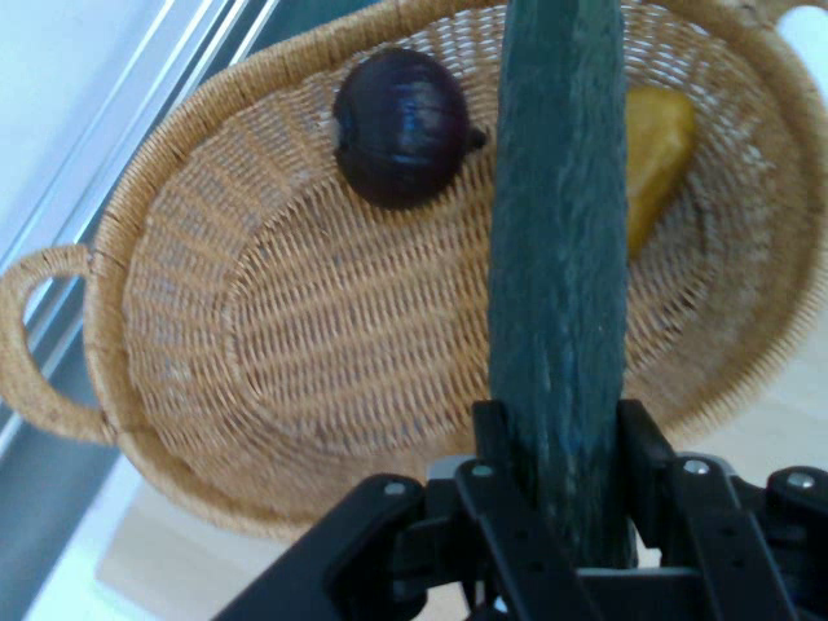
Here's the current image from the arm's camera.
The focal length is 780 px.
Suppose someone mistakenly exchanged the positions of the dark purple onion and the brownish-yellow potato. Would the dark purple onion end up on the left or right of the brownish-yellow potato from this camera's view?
right

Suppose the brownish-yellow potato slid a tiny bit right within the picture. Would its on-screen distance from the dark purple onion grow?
yes

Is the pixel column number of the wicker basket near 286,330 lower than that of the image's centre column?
yes

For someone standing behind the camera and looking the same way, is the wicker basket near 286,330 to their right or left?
left

